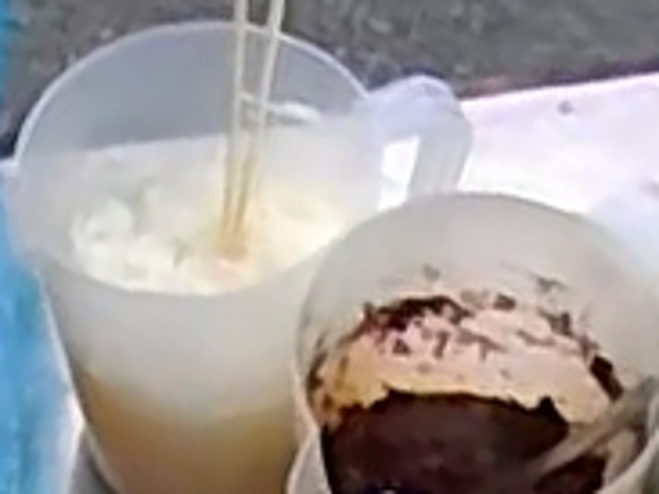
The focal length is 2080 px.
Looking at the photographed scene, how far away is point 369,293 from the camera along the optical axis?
80.9 cm

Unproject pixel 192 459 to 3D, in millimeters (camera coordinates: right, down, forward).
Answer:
(-56, 88, 859)

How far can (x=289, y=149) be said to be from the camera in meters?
0.851

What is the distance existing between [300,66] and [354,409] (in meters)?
0.145

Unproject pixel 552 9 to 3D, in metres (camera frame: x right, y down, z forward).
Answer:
(0.205, -0.219, 1.932)

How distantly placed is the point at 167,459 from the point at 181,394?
39mm

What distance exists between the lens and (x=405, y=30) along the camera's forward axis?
1941 mm

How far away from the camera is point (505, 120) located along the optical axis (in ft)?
3.476

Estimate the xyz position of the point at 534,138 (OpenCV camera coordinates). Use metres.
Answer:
(0.104, -0.055, 1.065)

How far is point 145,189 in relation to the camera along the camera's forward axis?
2.875 feet

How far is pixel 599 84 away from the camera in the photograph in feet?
3.535

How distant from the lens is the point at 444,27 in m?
1.940

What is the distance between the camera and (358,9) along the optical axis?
1.975 m

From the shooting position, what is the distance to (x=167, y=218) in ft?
2.850

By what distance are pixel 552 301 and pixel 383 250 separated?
0.069 metres

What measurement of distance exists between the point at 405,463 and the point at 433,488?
0.051 feet
